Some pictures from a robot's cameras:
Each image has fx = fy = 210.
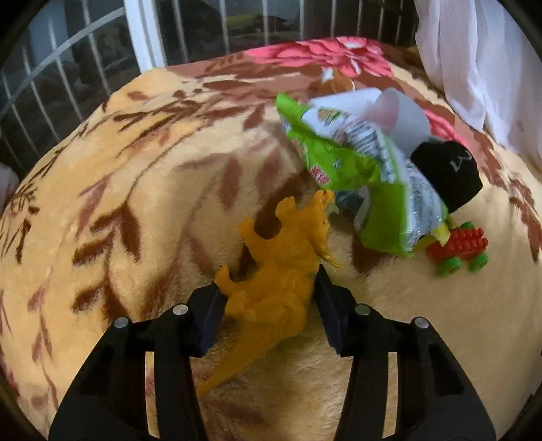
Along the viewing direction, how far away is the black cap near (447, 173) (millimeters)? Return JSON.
{"result_mm": 108}
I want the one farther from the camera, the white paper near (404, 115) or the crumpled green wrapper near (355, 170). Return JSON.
{"result": "white paper"}
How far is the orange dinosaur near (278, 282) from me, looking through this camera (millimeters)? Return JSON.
{"result_mm": 95}
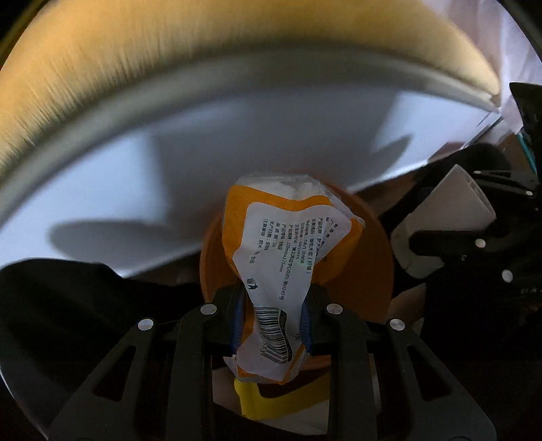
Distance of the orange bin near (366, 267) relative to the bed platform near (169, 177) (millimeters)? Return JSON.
{"result_mm": 281}
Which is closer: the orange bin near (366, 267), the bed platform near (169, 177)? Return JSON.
{"result": "bed platform"}
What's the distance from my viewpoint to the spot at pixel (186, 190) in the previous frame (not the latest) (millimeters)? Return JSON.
{"result_mm": 146}
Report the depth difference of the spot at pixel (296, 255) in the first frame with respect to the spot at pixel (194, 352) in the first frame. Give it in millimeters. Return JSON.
{"result_mm": 37}
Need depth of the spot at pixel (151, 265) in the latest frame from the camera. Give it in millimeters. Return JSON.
{"result_mm": 346}
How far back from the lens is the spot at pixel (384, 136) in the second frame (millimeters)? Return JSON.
{"result_mm": 277}
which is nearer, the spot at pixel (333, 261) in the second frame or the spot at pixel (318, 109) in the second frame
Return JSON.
{"result": "spot at pixel (333, 261) in the second frame"}
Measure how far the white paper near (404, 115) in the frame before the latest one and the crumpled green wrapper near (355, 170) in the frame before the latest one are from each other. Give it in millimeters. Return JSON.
{"result_mm": 88}
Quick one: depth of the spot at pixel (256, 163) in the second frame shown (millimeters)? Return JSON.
{"result_mm": 217}
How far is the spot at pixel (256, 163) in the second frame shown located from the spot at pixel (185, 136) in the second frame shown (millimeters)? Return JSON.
{"result_mm": 93}
